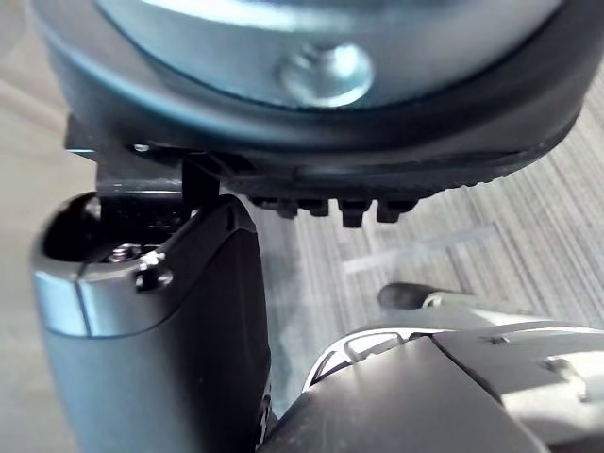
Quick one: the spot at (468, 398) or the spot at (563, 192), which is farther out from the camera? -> As for the spot at (563, 192) and the spot at (468, 398), the farther away is the spot at (563, 192).
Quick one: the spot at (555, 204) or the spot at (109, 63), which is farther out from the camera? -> As for the spot at (109, 63) and the spot at (555, 204), the farther away is the spot at (555, 204).
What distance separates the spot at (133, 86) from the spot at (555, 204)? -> The spot at (133, 86) and the spot at (555, 204) sit about 67.7 cm from each other.
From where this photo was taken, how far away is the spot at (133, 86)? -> The spot at (133, 86) is at a depth of 4.8 cm.
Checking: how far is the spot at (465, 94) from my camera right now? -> From the viewpoint of this photo, the spot at (465, 94) is 5.1 cm away.
